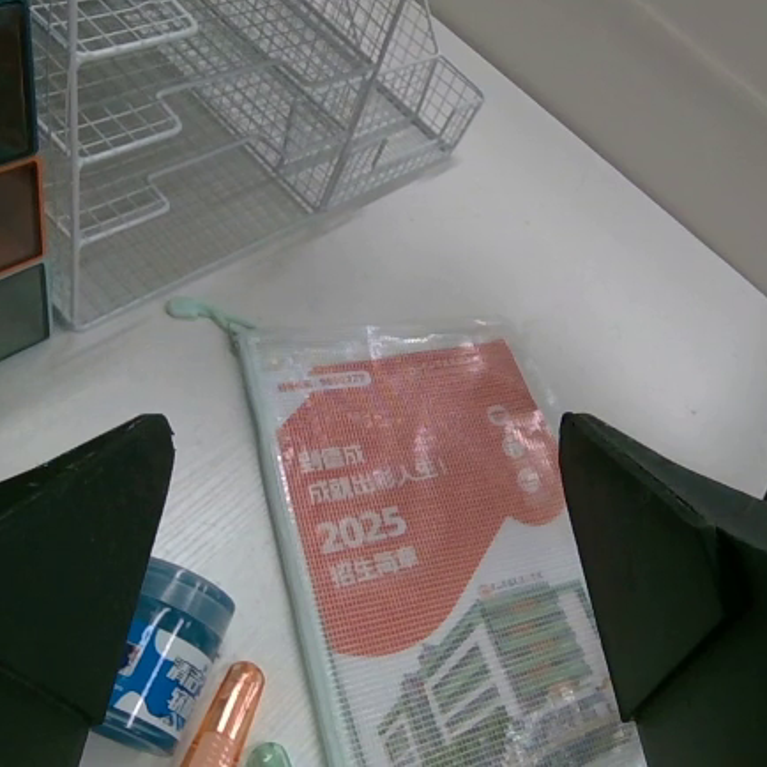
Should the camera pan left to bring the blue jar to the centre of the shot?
yes
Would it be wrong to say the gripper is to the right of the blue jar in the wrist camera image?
no
